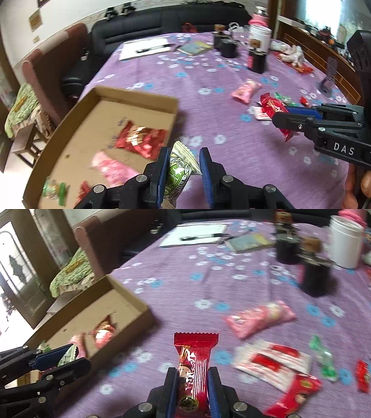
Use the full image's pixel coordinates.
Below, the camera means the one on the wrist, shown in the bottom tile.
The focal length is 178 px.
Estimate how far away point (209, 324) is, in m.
0.262
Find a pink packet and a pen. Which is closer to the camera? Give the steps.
Pink packet: at (260, 316), depth ≈ 22.7 cm
Pen: at (194, 237), depth ≈ 50.8 cm
Compare the depths: 22.7 < 50.8
Closer: pink packet
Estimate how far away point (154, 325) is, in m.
0.287
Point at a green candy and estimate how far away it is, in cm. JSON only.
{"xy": [323, 356], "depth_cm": 16.9}
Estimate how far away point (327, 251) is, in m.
0.307
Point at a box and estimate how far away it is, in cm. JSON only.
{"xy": [133, 301], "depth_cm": 31.2}
